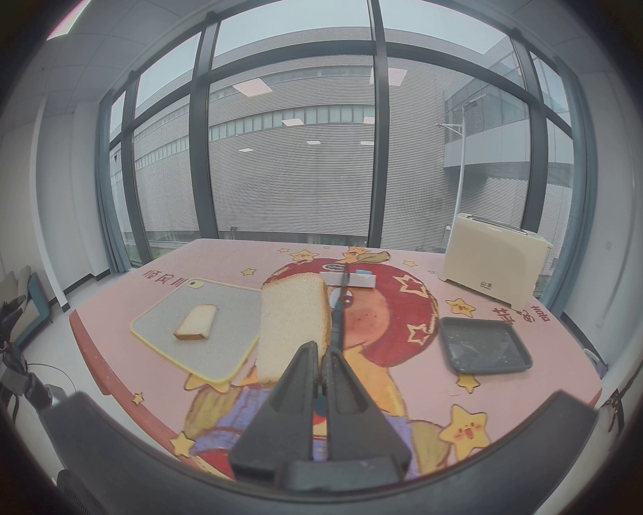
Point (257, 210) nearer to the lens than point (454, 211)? no
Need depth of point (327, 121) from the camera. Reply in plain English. The depth is 102.5 centimetres.
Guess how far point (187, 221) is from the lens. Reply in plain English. The camera is 155.1 centimetres from point (187, 221).
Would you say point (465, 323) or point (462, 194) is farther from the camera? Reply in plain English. Point (462, 194) lies farther out.
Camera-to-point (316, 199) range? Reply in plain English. Close to 127.5 centimetres.
